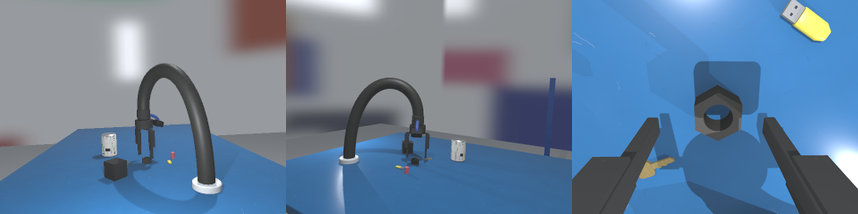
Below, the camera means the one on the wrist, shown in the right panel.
[request] How far are the nut at <720, 125> and the plug at <806, 21> from each other, in inches? Just the number.
[reply] 4.1
[request] How far are pixel <848, 117> and the key at <652, 166> from each other, in inches? Just the number.
[reply] 7.9
[request] How far are pixel <788, 39> and pixel <725, 86> from each other, in inches? Just the number.
[reply] 2.5
[request] How far are pixel <613, 205> and pixel <784, 102> from each other, in inches? Just the number.
[reply] 5.8
[request] How far are pixel <685, 43> and pixel <788, 0> from each other, in inches? Just the number.
[reply] 3.3
[request] At what distance from the camera does the key at <652, 166> appear, in inches? Just the number.
[reply] 7.4
